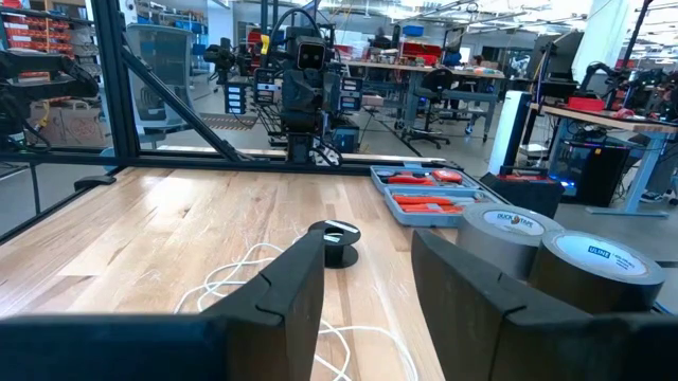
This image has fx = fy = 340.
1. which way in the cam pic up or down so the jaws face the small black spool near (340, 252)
Camera frame says down.
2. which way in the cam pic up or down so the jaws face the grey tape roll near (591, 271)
Camera frame says down.
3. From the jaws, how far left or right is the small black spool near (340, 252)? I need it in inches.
Just about 0.3 in left.
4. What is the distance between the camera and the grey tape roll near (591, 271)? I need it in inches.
About 12.5 in.
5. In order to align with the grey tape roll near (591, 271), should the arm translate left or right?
Confirmed: right.
